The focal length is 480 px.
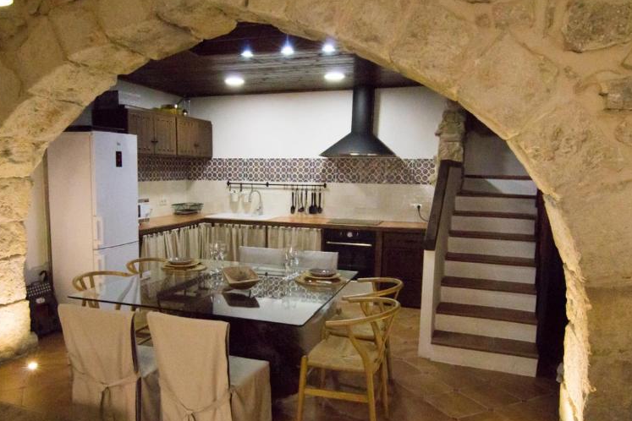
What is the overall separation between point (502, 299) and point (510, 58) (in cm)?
247

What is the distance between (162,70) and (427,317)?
3.62 m

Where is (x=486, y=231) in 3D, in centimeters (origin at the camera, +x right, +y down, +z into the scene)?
(165, 21, 488)

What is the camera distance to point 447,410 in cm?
303

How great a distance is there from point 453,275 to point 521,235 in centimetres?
77

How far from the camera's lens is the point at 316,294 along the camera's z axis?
2859 millimetres

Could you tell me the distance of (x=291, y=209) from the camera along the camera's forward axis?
255 inches

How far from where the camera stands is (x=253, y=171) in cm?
665

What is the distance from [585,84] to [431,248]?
1.86 m

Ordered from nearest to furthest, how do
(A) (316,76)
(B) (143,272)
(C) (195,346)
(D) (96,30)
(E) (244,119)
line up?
(C) (195,346), (D) (96,30), (B) (143,272), (A) (316,76), (E) (244,119)

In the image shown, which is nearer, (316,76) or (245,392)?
(245,392)

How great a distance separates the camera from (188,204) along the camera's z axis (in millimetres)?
6403

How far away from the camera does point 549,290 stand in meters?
4.25

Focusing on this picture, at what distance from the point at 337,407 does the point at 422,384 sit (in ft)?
2.37

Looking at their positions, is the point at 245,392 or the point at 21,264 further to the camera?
the point at 21,264

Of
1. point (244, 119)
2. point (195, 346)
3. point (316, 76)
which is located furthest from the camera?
point (244, 119)

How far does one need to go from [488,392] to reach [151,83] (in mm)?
4899

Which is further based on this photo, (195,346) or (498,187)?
(498,187)

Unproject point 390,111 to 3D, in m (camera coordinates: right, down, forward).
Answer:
(0.88, -1.19, 6.04)

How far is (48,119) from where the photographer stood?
3.15 metres

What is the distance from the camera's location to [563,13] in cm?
213

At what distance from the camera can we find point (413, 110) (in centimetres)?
596

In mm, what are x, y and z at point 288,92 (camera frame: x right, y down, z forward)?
(-382, -1545, 6443)
